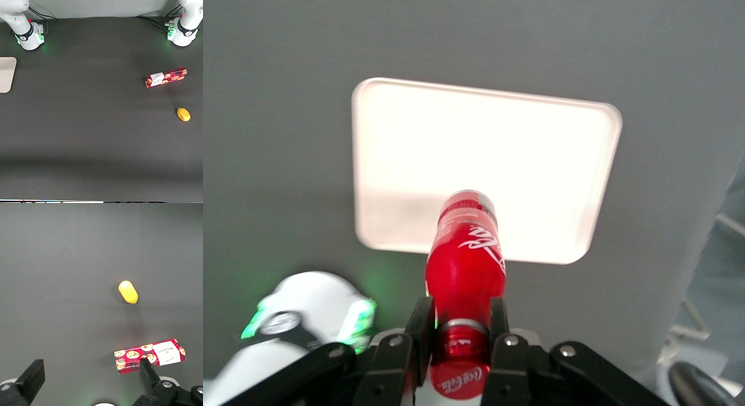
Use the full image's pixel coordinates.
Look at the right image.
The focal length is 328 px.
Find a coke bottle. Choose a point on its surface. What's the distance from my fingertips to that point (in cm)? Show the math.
Where the fingertips would meet: at (457, 315), depth ≈ 15.5 cm
Coke bottle: at (465, 262), depth ≈ 18.0 cm
Forward = object depth − fingertip depth = 18.0 − 15.5 = 2.5 cm
Right of the fingertips ≈ 0.3 cm
Down from the fingertips ≈ -2.1 cm
Straight-line distance = √(forward² + right² + down²) = √(2.5² + 0.3² + (-2.1)²) = 3.3 cm
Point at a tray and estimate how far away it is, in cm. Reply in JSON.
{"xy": [541, 161], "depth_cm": 50.3}
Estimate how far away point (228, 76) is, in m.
0.435
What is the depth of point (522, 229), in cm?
54.7
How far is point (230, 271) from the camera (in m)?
0.550
